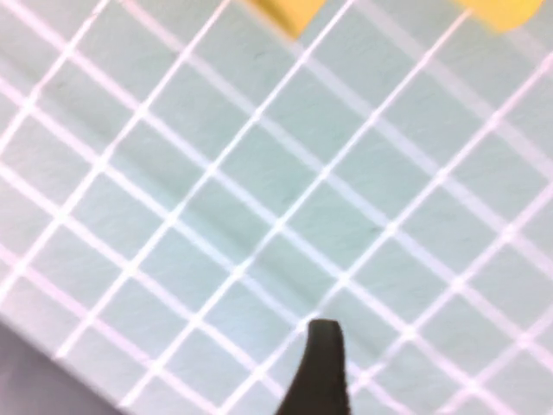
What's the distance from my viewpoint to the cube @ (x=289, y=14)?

0.268 meters

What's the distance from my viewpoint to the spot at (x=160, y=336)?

0.313 meters

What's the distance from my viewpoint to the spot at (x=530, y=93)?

0.264 meters

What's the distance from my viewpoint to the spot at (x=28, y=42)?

0.284 meters

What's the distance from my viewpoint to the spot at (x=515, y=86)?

0.264 meters

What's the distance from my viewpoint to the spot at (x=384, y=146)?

0.276 meters

